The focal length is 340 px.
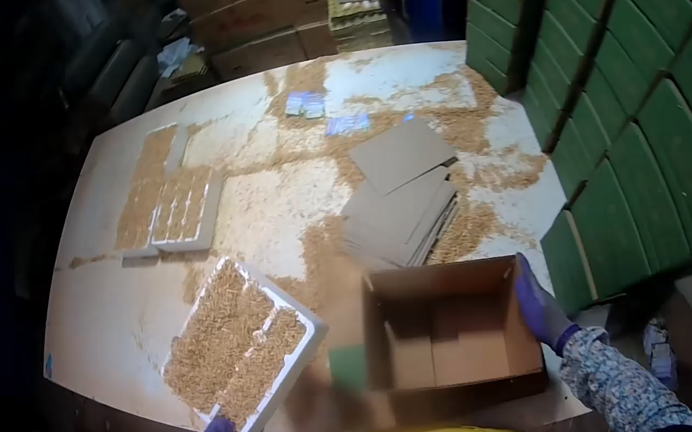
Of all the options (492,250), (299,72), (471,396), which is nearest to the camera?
(471,396)

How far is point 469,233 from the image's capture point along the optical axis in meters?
0.736

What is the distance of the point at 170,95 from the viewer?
211.1 cm

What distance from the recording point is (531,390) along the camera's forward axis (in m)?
0.539

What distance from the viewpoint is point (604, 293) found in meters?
0.436

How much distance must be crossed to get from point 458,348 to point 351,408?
252 mm

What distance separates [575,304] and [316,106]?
0.901 m

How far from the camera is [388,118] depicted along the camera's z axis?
0.937 m

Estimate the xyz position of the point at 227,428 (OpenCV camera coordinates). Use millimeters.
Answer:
(-182, 311, 399)

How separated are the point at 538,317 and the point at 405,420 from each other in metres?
0.350

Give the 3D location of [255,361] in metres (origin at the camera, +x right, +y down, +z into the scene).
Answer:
(-0.129, 0.201, 0.422)

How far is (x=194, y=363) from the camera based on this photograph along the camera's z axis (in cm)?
43.3

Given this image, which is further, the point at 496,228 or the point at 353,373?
the point at 496,228

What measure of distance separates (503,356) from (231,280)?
0.521 metres

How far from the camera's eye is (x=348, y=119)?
97.3cm

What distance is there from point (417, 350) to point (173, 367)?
0.445 m

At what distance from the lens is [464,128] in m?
0.875

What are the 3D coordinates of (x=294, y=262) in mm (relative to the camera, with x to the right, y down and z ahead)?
(-128, 112, 810)

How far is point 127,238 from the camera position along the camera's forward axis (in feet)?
2.973

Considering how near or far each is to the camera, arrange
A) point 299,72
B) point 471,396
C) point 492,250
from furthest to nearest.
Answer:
point 299,72
point 492,250
point 471,396

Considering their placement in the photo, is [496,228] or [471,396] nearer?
[471,396]

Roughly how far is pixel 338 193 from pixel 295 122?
0.998ft
